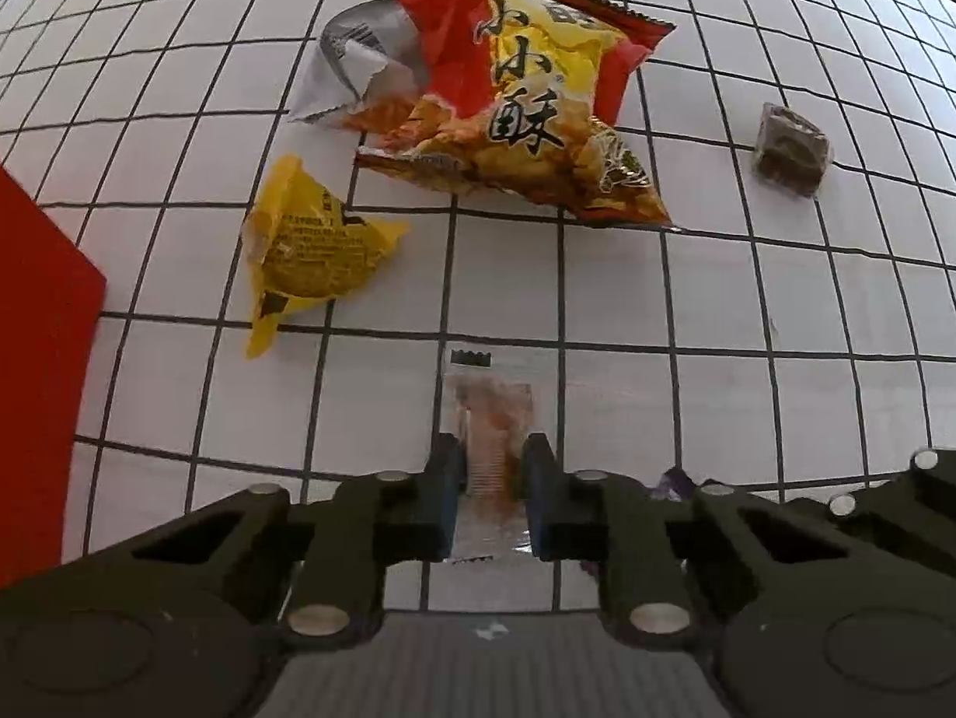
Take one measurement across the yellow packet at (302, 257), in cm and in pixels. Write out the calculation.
Actual size ≈ 5.3 cm
Opposite edges: (245, 349), (339, 199)
Size in pixels = √((339 - 245)² + (349 - 199)²) = 177 px
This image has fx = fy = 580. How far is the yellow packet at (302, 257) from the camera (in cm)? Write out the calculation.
Depth = focal length × actual size / size in pixels = 580 × 5.3 / 177 = 17.4 cm
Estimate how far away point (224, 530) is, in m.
0.078
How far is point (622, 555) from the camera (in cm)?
7.3
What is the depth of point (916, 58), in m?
0.280
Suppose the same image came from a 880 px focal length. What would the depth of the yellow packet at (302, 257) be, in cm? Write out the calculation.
Depth = focal length × actual size / size in pixels = 880 × 5.3 / 177 = 26.4 cm
